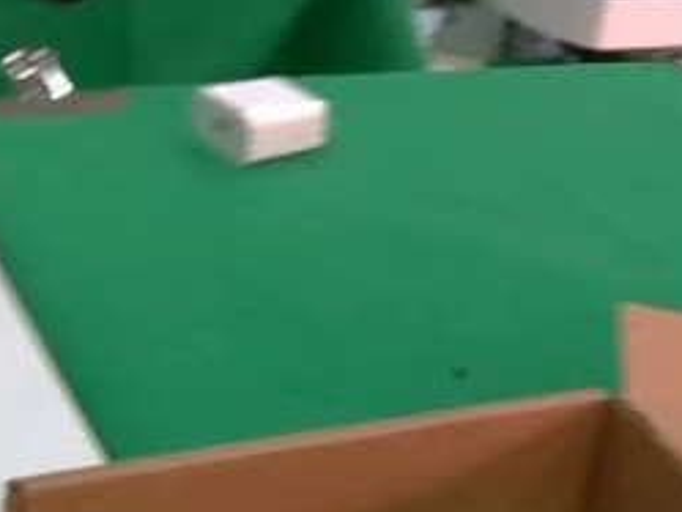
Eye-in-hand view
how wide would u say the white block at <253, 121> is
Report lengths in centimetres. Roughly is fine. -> The estimated width of the white block at <253, 121> is 7 centimeters.
